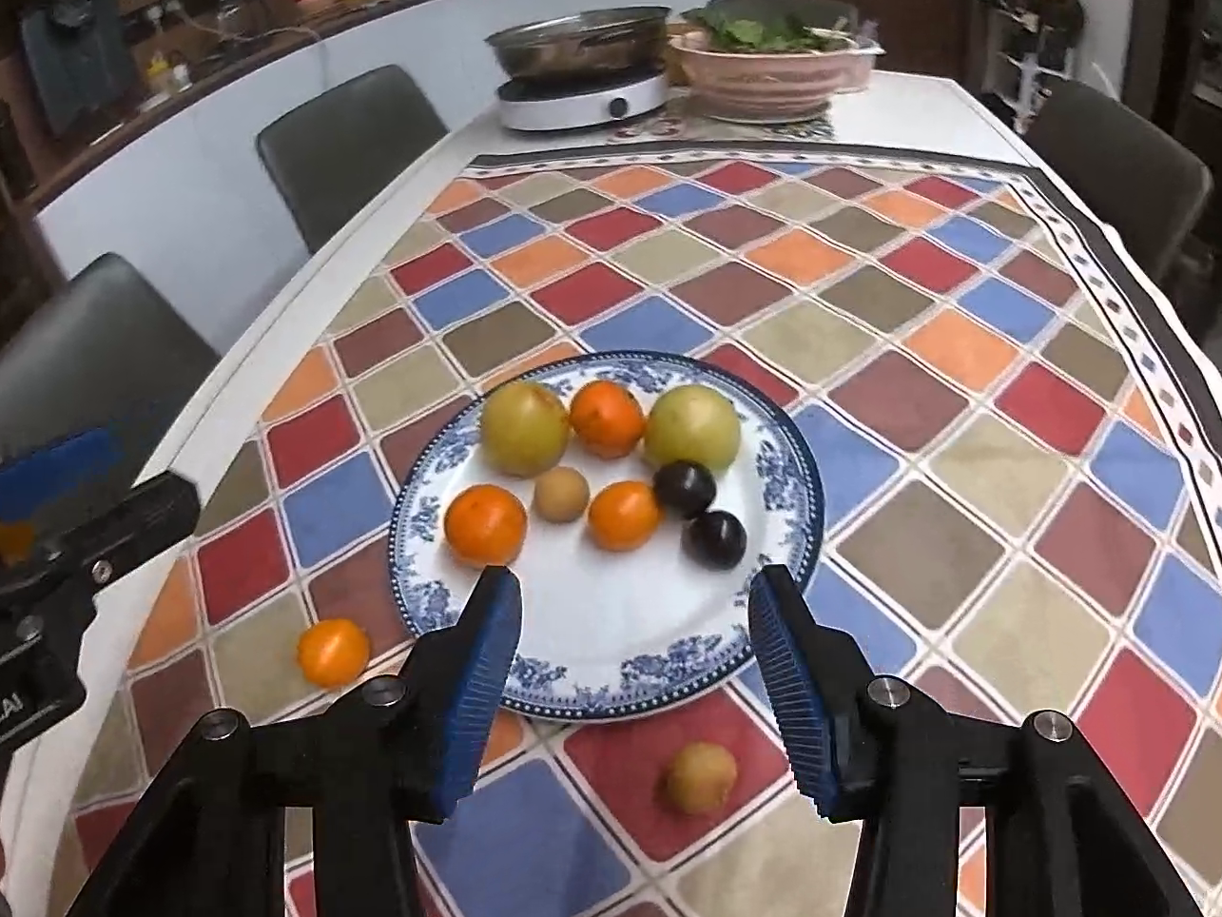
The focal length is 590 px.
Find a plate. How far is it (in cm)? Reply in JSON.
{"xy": [617, 632], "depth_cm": 24.5}
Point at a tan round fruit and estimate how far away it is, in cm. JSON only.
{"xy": [702, 773], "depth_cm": 18.2}
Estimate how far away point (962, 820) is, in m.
0.17
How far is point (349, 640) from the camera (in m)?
0.23
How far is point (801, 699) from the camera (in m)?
0.08
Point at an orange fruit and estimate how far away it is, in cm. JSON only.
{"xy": [607, 417], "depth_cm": 29.5}
